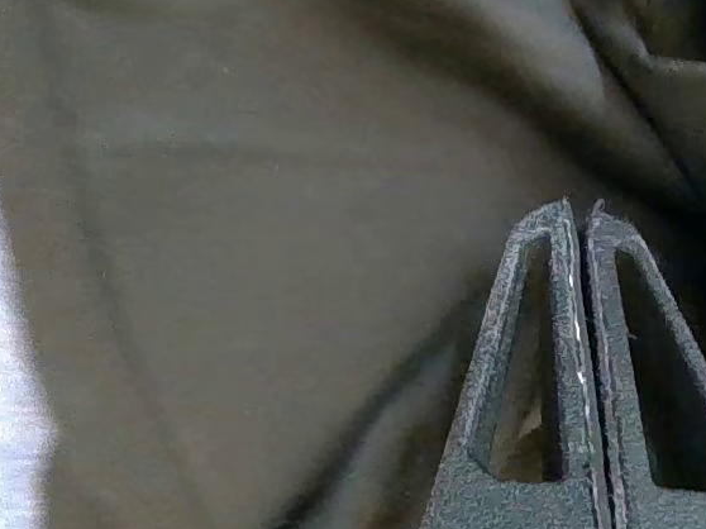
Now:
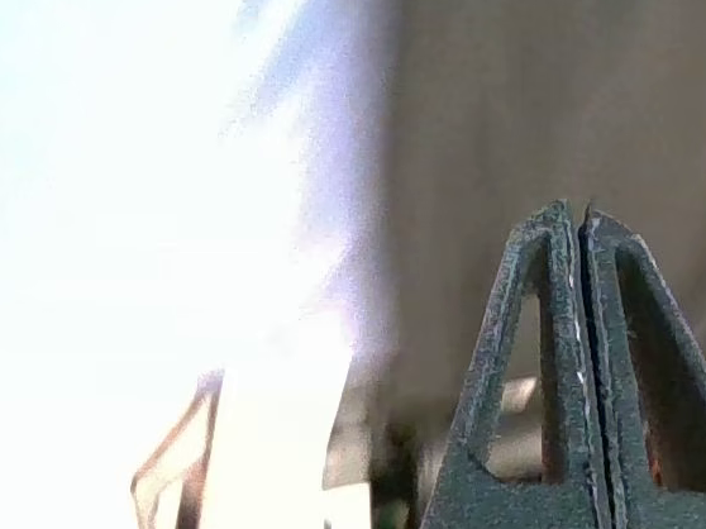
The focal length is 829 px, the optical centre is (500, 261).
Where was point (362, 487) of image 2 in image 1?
out of view
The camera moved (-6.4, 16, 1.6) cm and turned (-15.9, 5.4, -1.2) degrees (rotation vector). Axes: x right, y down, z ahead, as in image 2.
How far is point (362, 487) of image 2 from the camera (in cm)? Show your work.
Same point in image 1: out of view, so can't triangulate
Depth by eye ~ 63.3 cm
